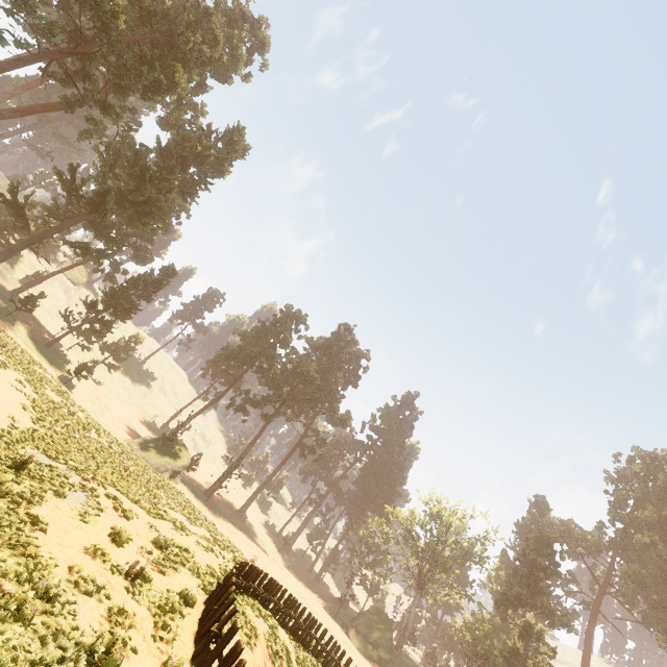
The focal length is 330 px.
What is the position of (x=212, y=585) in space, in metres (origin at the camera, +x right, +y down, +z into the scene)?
(-4.24, 8.78, 11.63)

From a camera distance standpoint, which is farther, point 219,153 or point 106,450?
point 219,153

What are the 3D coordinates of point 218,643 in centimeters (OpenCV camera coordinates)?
(-275, 740, 796)

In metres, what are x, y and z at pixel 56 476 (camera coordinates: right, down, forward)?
(-9.53, 4.93, 11.48)

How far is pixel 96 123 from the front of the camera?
1166 inches

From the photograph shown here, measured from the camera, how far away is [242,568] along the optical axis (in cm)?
1248

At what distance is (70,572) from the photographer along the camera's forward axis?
7801 mm

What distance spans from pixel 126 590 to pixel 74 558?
5.10 feet

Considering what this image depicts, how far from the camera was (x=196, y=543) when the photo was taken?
1434cm

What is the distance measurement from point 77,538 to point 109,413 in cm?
3692

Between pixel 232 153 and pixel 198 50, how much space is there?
10730 mm

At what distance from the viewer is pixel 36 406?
17.9m

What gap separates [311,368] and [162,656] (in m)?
43.9

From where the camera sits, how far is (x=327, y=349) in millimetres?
58562

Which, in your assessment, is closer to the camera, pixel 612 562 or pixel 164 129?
pixel 164 129

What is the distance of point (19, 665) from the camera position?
16.5ft

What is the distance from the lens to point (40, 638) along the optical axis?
566 cm

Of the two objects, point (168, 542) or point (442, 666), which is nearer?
point (168, 542)

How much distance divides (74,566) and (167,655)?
3.00 meters

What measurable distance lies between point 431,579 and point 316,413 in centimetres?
3003

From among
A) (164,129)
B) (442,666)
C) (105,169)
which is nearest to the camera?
(105,169)

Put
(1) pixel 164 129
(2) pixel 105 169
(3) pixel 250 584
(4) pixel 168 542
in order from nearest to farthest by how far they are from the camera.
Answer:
1. (4) pixel 168 542
2. (3) pixel 250 584
3. (2) pixel 105 169
4. (1) pixel 164 129

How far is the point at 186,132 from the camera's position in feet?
130
